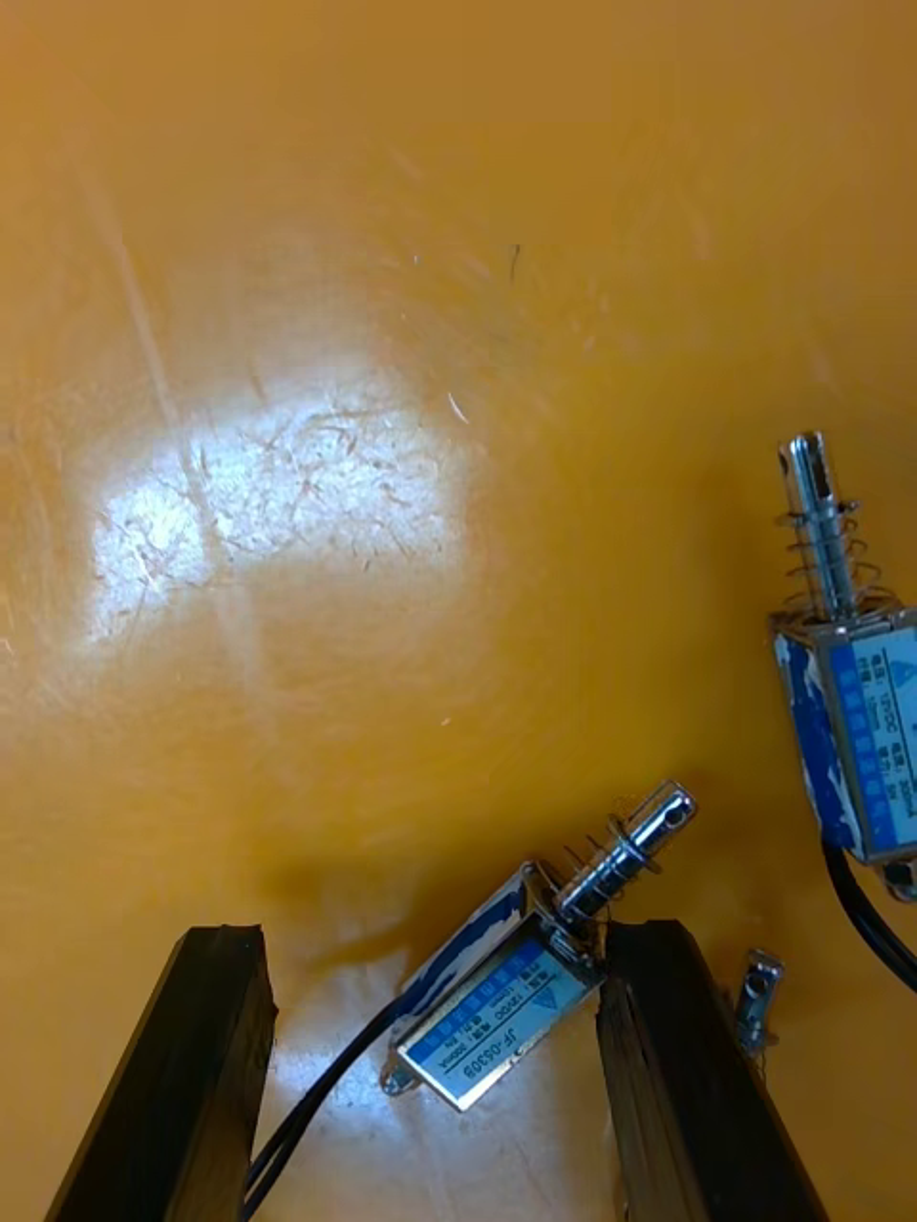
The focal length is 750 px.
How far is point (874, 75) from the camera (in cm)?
9.3
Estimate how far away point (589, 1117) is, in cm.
11.7
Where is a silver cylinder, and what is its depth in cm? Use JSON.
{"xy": [631, 846], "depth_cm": 10.7}
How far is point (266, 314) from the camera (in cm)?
10.4
